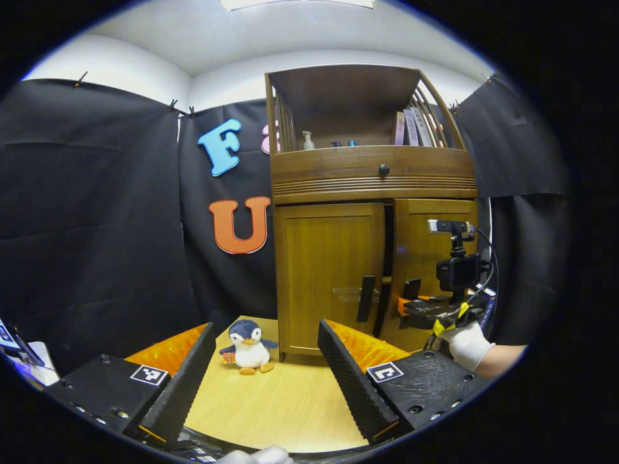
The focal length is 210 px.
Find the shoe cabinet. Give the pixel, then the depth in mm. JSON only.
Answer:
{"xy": [369, 212], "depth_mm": 474}

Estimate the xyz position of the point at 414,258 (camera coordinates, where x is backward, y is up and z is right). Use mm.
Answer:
(-459, -71, 261)

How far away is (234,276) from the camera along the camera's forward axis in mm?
935

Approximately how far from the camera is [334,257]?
1.631 feet

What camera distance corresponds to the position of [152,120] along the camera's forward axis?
64.4 cm

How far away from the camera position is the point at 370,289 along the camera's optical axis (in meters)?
0.468

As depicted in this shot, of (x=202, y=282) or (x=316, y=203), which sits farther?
(x=202, y=282)

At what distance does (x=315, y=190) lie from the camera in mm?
485

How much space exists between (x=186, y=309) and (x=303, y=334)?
64.5 cm

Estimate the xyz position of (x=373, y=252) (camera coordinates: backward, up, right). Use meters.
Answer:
(-0.480, -0.056, 0.155)

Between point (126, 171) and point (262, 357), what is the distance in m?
0.968

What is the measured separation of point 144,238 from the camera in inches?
25.83

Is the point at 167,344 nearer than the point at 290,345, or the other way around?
the point at 167,344

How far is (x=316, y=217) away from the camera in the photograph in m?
0.494

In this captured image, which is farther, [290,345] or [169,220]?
[169,220]

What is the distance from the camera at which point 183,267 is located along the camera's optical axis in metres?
0.835

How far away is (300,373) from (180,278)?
715 millimetres

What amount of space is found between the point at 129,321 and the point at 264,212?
0.828 meters
